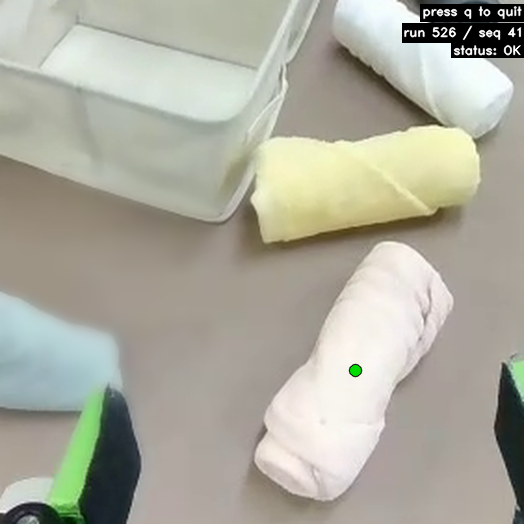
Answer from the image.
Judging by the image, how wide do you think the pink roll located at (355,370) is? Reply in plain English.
The true width of the pink roll located at (355,370) is 6.9 centimetres.
